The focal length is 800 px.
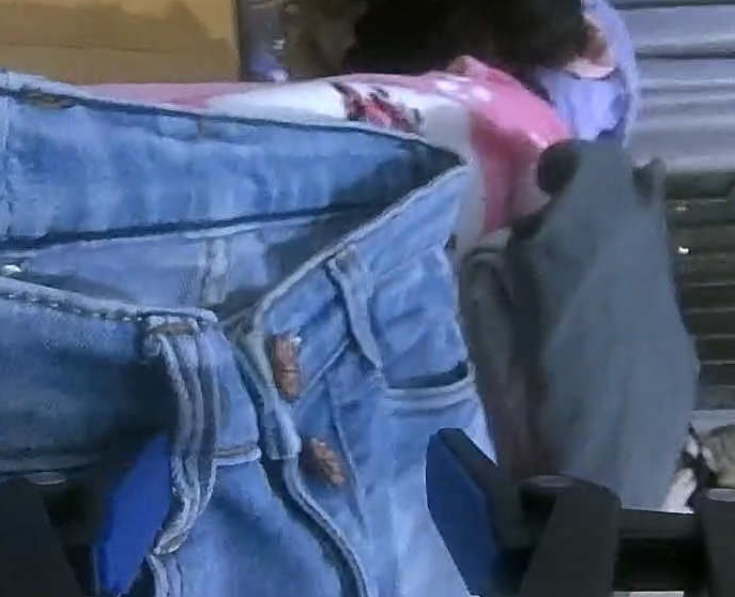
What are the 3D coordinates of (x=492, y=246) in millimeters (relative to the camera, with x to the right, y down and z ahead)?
(68, -28, 431)

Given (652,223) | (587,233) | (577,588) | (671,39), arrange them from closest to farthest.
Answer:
(577,588) < (587,233) < (652,223) < (671,39)

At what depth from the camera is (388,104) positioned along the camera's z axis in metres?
0.386

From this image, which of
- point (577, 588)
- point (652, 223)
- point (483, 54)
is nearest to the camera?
point (577, 588)

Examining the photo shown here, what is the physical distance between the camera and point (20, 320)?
121 mm

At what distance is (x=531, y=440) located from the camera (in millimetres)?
426

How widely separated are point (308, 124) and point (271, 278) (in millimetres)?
56

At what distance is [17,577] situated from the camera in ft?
0.247

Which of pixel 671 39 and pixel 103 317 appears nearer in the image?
pixel 103 317

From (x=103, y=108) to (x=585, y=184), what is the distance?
30.4 centimetres

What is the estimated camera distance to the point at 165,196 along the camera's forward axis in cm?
17.7

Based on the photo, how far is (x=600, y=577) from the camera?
8.0 centimetres

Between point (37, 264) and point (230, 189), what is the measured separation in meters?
0.072

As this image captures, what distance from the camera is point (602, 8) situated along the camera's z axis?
118.7 cm

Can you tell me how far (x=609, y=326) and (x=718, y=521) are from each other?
345mm

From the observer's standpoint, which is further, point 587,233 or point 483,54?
point 483,54

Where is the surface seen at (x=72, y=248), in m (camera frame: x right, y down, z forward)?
(-0.058, -0.010, 0.150)

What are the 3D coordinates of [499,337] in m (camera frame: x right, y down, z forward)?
(0.070, 0.021, 0.426)

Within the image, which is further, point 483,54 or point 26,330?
point 483,54

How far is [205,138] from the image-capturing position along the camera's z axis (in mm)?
192

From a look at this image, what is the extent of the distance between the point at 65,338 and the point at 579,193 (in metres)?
0.317

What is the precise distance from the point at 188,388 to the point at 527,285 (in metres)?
0.275

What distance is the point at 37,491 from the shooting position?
3.67 inches
